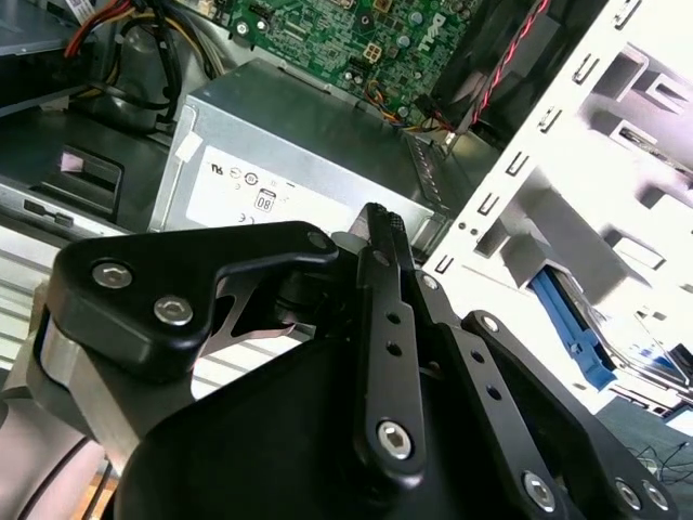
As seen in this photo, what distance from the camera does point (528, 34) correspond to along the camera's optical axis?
17.1cm

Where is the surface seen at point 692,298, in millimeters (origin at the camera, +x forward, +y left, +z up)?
(433, -354, -42)

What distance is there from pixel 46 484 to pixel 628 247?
1.828 feet

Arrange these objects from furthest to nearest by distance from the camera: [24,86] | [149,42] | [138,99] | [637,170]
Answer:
[637,170]
[138,99]
[149,42]
[24,86]

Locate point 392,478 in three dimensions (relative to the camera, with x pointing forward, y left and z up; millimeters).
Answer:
(59, -6, -30)

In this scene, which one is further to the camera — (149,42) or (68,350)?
(149,42)

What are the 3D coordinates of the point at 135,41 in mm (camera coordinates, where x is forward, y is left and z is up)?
(312, 154, 159)

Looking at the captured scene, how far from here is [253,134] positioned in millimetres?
201

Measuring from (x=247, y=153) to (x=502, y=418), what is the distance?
0.556 ft

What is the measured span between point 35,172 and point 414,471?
0.899 feet

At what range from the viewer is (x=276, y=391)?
0.073 m

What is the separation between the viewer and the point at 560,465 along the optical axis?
0.287 ft

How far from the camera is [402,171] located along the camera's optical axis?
9.89 inches

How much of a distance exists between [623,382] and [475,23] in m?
0.247

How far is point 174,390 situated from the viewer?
7.4 centimetres

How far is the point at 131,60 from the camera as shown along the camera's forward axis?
1.054ft

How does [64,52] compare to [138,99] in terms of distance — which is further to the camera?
[138,99]

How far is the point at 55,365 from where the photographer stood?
79 mm

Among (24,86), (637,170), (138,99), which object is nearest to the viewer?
(24,86)

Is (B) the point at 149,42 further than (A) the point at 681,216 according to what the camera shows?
No

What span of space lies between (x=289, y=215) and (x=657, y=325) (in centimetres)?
44.0

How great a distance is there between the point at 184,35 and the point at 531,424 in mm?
322

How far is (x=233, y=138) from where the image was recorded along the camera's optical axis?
7.97 inches
